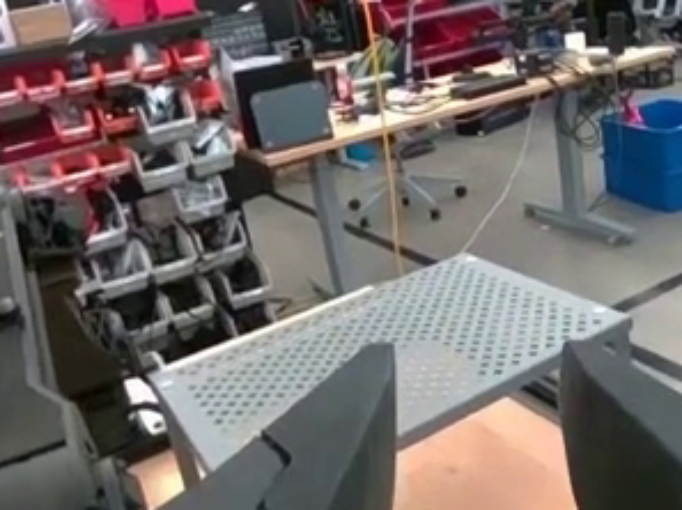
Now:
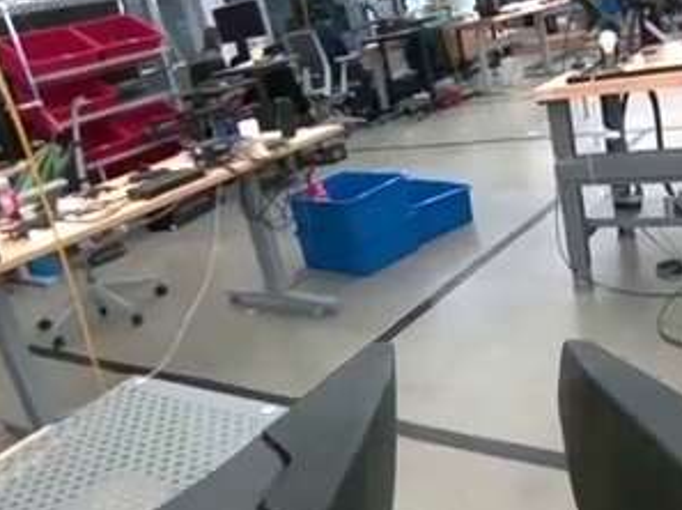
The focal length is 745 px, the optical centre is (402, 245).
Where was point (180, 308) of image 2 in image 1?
[477, 212]
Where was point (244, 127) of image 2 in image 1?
[570, 40]
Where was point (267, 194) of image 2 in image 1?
[584, 110]
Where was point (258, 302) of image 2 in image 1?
[552, 219]
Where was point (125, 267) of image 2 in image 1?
[431, 164]
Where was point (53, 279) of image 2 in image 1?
[366, 165]
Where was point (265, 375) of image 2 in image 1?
hidden
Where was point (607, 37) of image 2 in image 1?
out of view
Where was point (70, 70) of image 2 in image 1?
out of view
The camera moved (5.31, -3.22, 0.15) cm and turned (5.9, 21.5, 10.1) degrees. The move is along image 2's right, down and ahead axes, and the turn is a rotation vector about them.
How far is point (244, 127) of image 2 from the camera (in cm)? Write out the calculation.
Same point in image 1: (570, 40)
Lens distortion: small
Without the rotation = (570, 40) rotated by (-5.9, -21.5, -10.1) degrees = (256, 121)
Disparity in x = 256 − 244 = 12 px
Pixels from centre = 256 − 402 = -146 px
Depth = (focal length × move right − pixels from centre × move ahead) / disparity = (745 × 5.31 − (-146) × 0.15) / 12 = (3955.95 − (-21.9)) / 12 = 3977.85 / 12 = 331.5 cm
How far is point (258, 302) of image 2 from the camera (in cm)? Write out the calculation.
Same point in image 1: (552, 219)
Lens distortion: small
Without the rotation = (552, 219) rotated by (-5.9, -21.5, -10.1) degrees = (270, 295)
Disparity in x = 270 − 258 = 12 px
Pixels from centre = 270 − 402 = -132 px
Depth = (focal length × move right − pixels from centre × move ahead) / disparity = (745 × 5.31 − (-132) × 0.15) / 12 = (3955.95 − (-19.8)) / 12 = 3975.75 / 12 = 331.3 cm
